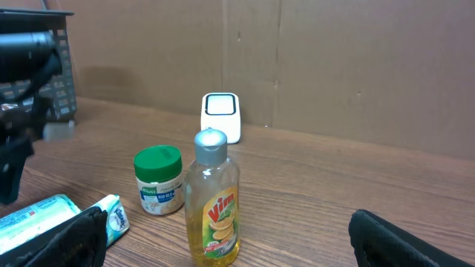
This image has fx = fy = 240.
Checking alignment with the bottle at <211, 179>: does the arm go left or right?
Left.
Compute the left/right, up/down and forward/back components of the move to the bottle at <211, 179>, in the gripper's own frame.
Left 23 millimeters, down 64 millimeters and forward 117 millimeters.
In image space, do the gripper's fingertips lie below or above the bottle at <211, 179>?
Below.
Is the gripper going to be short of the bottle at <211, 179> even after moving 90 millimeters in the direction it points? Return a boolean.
True
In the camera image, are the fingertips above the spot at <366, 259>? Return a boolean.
True.
